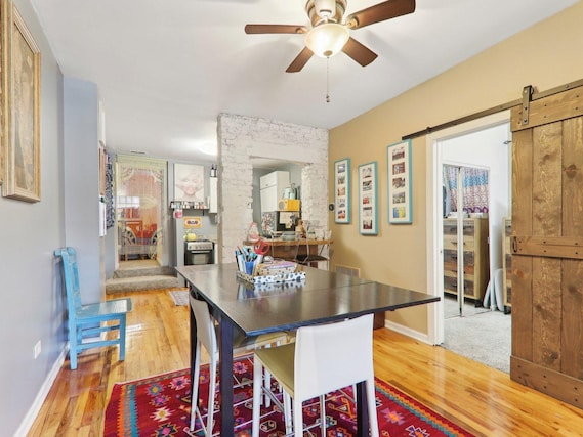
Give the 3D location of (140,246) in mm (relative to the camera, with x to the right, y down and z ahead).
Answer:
(-3299, 606, 6624)

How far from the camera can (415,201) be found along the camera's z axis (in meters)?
3.26

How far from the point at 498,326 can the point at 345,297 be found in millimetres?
3100

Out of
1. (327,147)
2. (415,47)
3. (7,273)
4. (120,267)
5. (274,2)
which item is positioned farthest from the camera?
(120,267)

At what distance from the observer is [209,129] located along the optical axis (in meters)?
4.62

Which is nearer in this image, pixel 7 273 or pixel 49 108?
pixel 7 273

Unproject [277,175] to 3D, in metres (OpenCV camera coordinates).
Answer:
(-0.31, -0.95, 6.66)

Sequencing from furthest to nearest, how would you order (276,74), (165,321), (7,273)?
(165,321) → (276,74) → (7,273)

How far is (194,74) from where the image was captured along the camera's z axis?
2958 millimetres

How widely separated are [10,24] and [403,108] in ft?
10.7

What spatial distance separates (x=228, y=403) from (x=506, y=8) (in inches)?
117

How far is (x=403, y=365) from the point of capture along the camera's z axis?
2618 mm

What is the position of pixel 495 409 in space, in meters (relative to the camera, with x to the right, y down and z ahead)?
(1.35, 1.26, 1.97)

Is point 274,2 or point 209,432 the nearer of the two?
point 209,432

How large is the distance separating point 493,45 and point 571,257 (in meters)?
1.78

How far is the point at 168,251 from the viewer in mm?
6607

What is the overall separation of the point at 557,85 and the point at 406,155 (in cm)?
137

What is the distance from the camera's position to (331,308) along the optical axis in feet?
4.31

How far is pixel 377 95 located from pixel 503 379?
117 inches

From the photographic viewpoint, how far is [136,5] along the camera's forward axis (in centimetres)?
203

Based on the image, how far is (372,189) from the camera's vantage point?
3788 mm

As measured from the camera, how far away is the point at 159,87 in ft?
10.6

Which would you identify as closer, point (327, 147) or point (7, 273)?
point (7, 273)
